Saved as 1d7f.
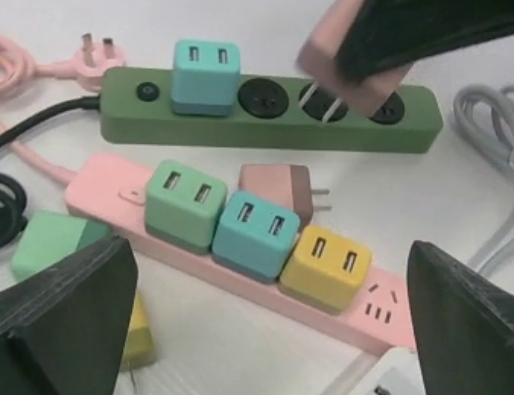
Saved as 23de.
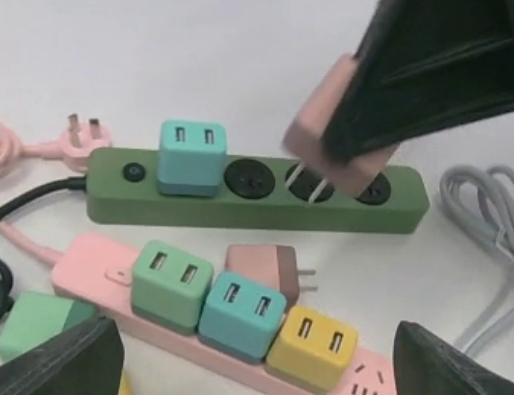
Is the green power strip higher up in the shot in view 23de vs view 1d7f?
No.

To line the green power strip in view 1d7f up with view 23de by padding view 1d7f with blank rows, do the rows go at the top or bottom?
Top.

